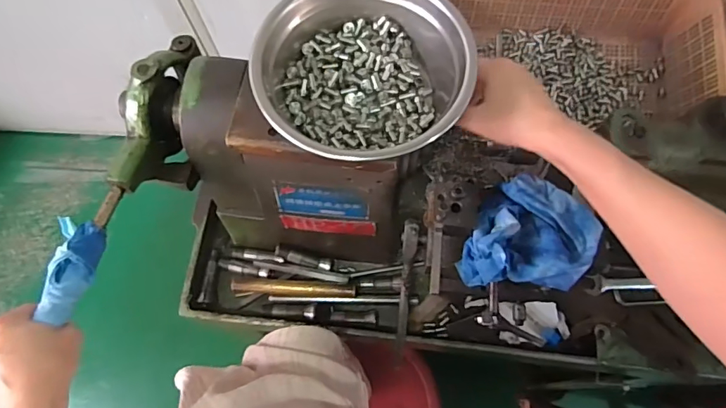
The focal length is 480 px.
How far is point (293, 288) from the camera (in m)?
0.621
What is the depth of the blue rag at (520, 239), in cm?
42.8
